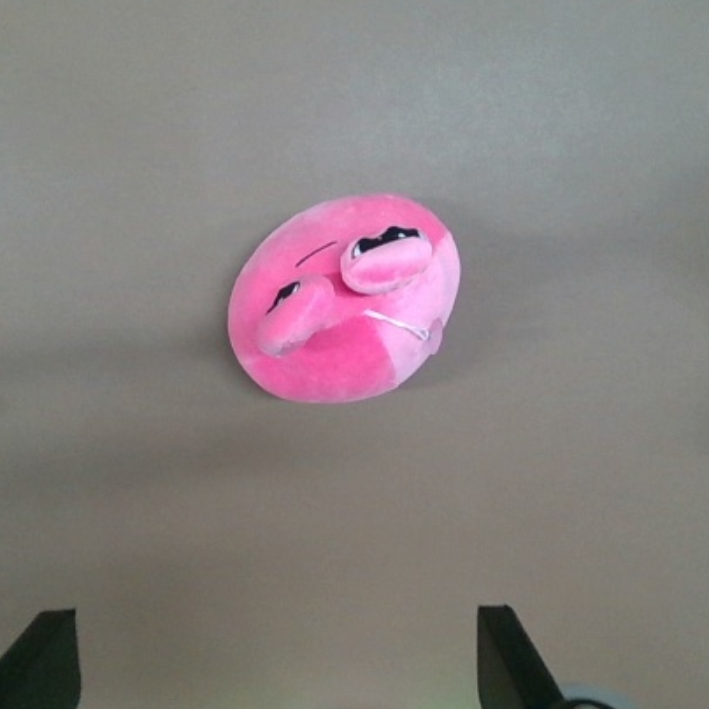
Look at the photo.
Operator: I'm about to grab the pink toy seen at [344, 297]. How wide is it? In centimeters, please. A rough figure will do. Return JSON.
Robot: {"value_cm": 17}
